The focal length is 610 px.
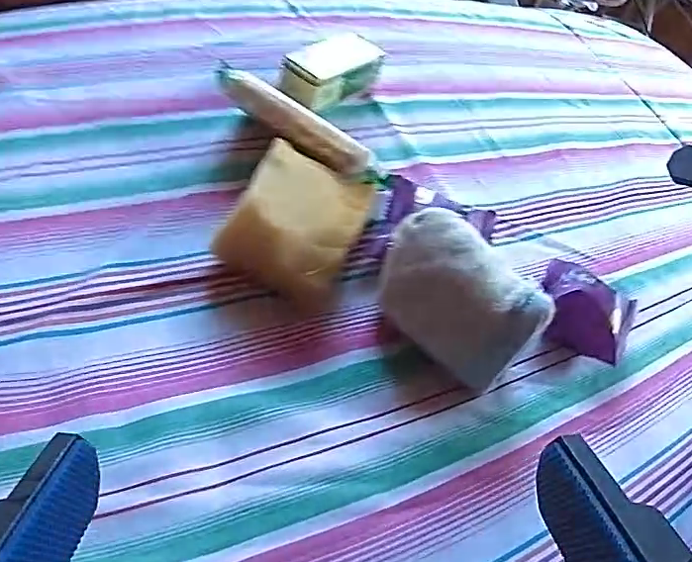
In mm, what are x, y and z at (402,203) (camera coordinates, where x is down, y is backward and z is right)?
(-40, -310, 29)

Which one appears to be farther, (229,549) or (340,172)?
(340,172)

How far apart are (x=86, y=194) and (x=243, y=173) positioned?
85 mm

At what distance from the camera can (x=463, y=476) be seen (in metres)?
0.239

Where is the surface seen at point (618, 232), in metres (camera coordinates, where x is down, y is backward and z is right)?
(-0.032, -0.384, 0.186)

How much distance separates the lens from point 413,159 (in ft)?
1.216

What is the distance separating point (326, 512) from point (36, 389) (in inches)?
4.74

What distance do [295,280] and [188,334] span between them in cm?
5.1

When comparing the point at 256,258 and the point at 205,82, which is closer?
the point at 256,258

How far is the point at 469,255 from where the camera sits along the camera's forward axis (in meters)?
0.251

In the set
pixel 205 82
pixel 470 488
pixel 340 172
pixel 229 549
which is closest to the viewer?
pixel 229 549

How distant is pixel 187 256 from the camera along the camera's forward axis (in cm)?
27.4

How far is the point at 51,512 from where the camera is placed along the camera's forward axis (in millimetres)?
89

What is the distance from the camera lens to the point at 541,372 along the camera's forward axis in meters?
0.286

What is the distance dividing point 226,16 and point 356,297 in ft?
0.882

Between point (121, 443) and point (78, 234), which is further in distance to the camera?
point (78, 234)

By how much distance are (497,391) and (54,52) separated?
0.336 m

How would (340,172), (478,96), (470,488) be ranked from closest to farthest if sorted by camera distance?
(470,488) < (340,172) < (478,96)

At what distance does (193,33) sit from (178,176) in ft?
0.503

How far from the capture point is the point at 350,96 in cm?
39.4

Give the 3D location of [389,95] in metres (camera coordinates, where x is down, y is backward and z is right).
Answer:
(-0.130, -0.411, 0.031)

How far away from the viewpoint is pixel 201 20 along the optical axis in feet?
1.347

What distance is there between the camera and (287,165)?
0.283 metres
